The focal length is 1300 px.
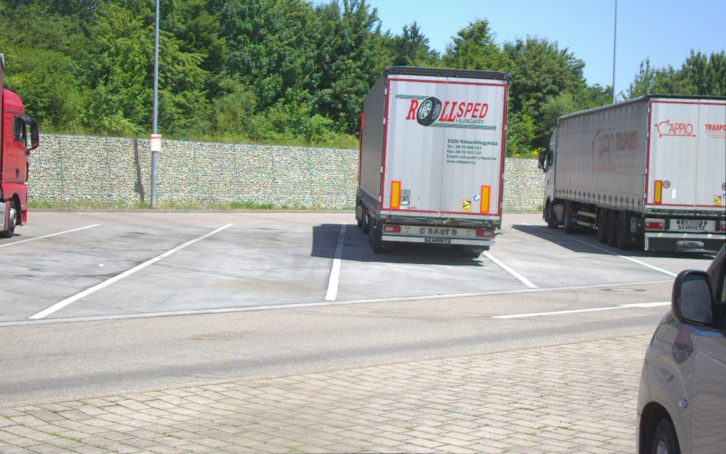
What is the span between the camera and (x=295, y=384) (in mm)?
9357

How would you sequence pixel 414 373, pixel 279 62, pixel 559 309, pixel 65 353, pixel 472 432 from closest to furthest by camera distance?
1. pixel 472 432
2. pixel 414 373
3. pixel 65 353
4. pixel 559 309
5. pixel 279 62

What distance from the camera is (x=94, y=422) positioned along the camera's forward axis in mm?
7774

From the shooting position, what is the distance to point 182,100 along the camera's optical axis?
5244 cm

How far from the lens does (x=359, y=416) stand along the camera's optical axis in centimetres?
825

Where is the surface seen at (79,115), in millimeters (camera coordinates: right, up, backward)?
(-10568, 3998, -48698)

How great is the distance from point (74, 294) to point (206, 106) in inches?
1366

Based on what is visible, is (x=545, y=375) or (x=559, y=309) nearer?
(x=545, y=375)

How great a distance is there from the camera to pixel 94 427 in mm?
7654

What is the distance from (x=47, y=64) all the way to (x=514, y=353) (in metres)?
41.1

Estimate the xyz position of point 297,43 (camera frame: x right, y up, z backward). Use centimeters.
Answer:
(-281, 793, -5785)

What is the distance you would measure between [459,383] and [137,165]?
1554 inches

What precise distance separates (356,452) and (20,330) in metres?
8.04

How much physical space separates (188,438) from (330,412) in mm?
1257

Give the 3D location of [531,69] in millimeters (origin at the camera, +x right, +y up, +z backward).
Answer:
(9517, 8452, -72200)

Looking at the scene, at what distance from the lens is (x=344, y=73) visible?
2355 inches

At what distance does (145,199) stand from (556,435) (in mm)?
41295

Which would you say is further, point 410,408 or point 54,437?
point 410,408

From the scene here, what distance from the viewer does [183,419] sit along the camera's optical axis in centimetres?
804

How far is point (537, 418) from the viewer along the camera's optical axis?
328 inches

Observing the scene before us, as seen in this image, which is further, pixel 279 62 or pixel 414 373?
pixel 279 62

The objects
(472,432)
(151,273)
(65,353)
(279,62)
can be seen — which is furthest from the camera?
(279,62)

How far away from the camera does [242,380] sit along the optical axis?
33.7 feet
